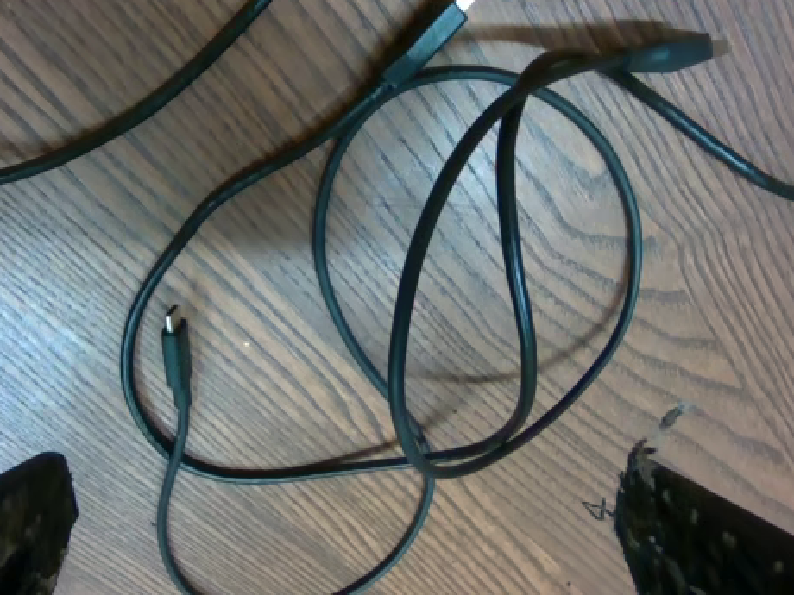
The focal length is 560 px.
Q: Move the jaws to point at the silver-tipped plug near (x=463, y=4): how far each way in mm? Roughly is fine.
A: right by 33 millimeters, up by 74 millimeters
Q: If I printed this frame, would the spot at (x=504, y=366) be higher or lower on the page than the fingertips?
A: higher
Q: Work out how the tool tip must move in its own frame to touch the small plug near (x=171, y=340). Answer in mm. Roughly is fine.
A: left by 63 millimeters, down by 33 millimeters, forward by 100 millimeters
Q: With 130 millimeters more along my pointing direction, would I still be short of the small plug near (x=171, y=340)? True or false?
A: false
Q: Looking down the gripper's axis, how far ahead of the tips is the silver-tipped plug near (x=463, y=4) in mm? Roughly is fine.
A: 107 millimeters
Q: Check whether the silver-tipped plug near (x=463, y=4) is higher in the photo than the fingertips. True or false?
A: true
